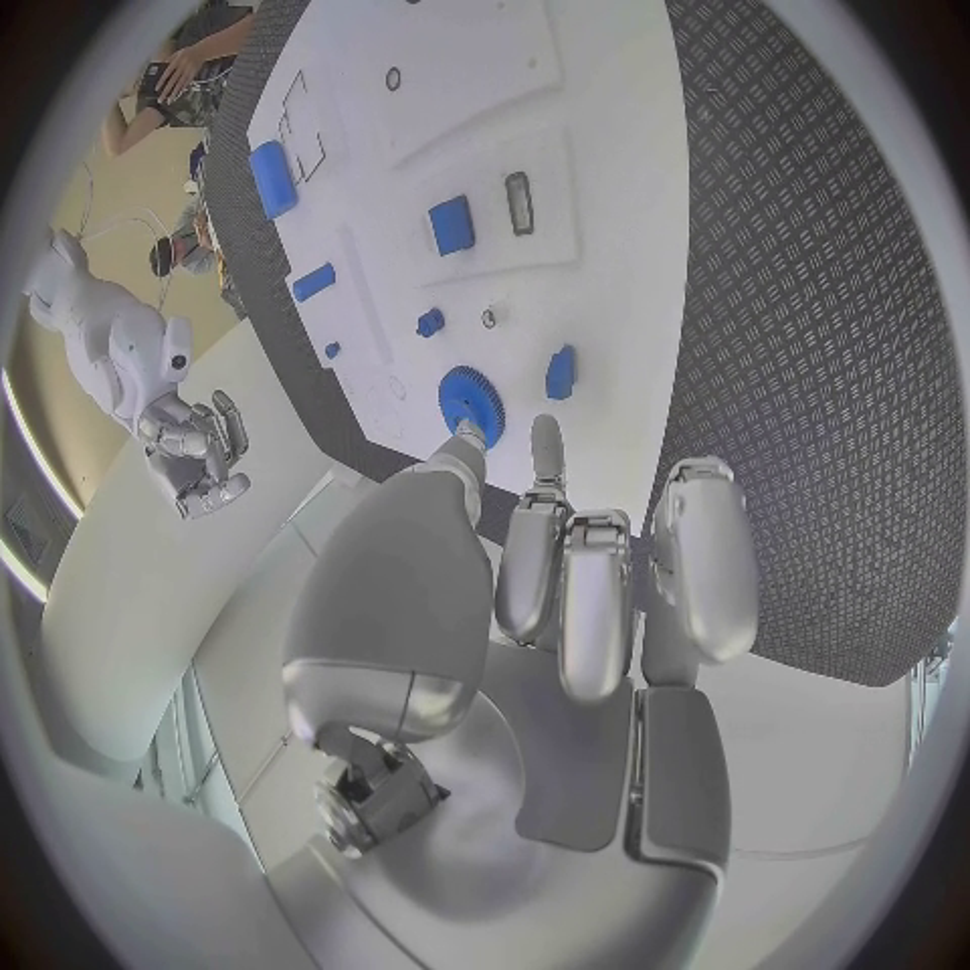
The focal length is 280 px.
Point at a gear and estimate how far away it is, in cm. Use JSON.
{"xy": [467, 393], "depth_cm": 18.5}
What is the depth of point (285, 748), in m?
0.707
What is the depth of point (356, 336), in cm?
22.6
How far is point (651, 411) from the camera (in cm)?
13.6
